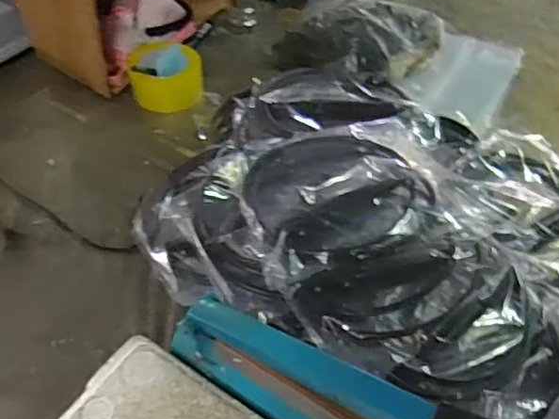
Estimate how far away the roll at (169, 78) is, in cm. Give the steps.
Edges: (128, 77), (203, 77)
Real size: about 12.8 cm
Size in the image = 203 - 128 = 75 px
Focal length: about 560 px
Depth = focal length * real size / size in the image = 560 * 12.8 / 75 = 95.6 cm
